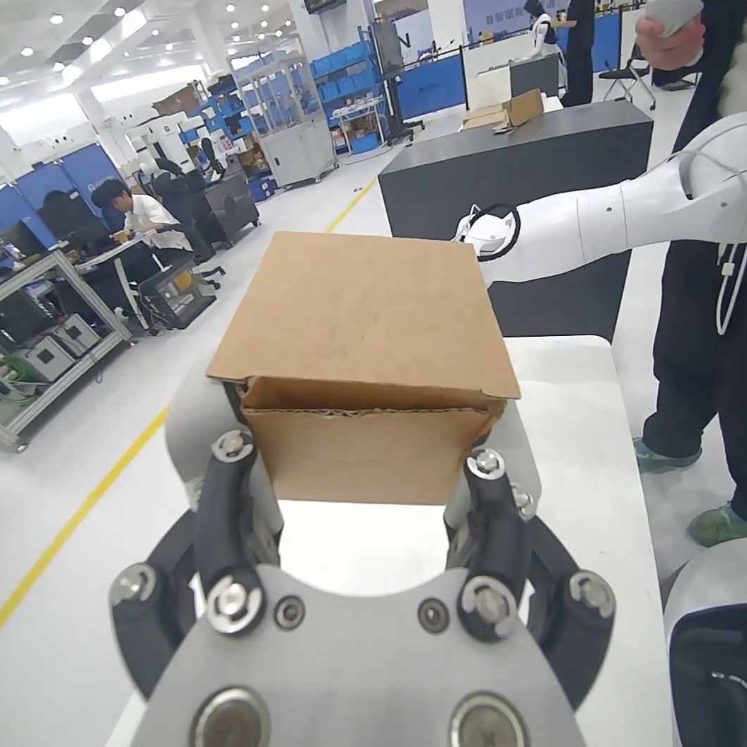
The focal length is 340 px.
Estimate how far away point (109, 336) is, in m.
2.758
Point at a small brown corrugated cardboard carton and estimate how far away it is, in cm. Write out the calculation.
Position in the image: (363, 354)
Edges: (210, 362), (515, 375)
Apparent size = sqrt((515 - 210)^2 + (375 - 362)^2) = 305 px
Physical size ≈ 8.5 cm
Depth = focal length * physical size / apparent size = 340 * 8.5 / 305 = 9.5 cm
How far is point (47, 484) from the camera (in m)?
1.863
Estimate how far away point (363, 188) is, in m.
4.432
